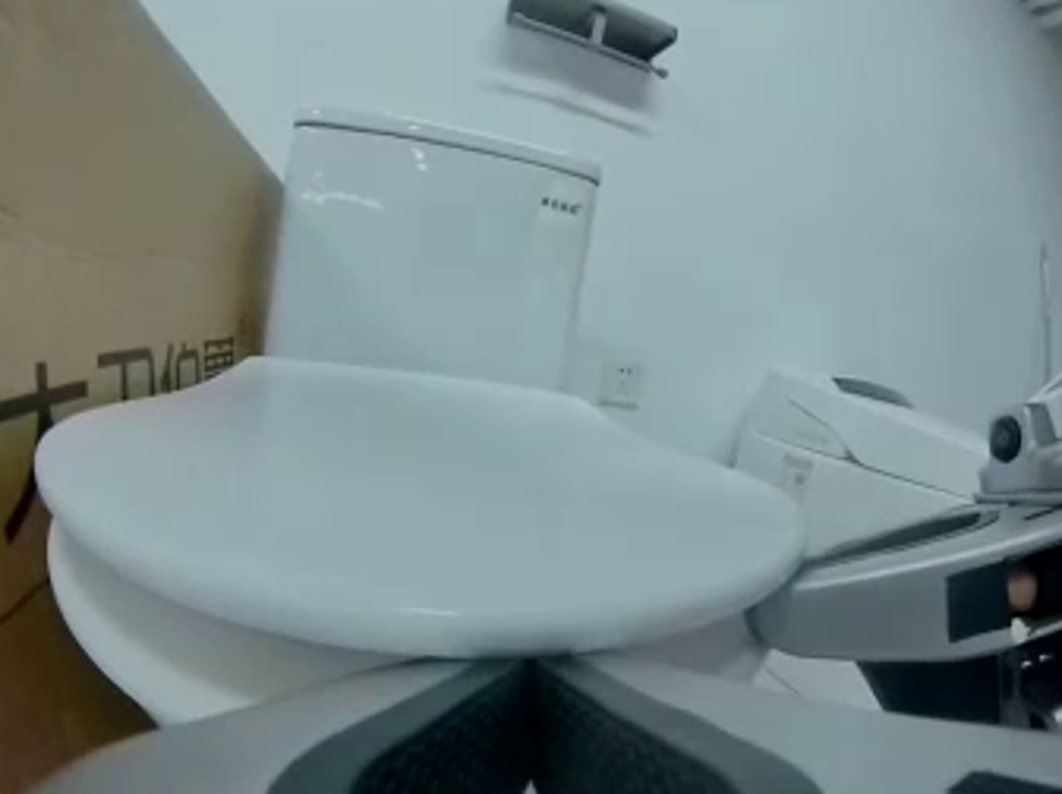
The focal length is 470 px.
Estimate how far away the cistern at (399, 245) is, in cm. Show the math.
Actual size ≈ 33.8 cm
Opposite edges: (281, 231), (584, 267)
Size in pixels = √((584 − 281)² + (267 − 231)²) = 305 px
Distance from the camera = focal length × actual size / size in pixels = 470 × 33.8 / 305 = 52.1 cm
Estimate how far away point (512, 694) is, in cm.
9.4
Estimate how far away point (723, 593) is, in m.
0.110
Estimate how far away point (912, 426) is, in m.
0.538
